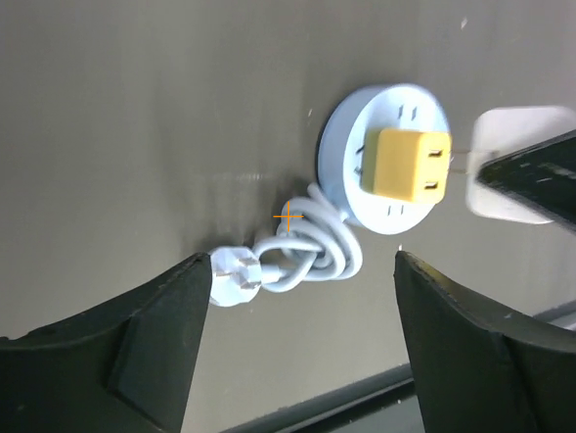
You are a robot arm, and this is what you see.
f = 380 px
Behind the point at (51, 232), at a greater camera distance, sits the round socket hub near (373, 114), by 4 cm.
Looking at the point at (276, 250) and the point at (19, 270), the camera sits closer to the point at (19, 270).
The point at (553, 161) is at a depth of 19 cm.
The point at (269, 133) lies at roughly 24 cm from the camera.
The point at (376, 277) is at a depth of 31 cm.
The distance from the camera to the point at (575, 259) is 48 cm.
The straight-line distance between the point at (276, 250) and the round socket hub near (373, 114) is 11 cm.
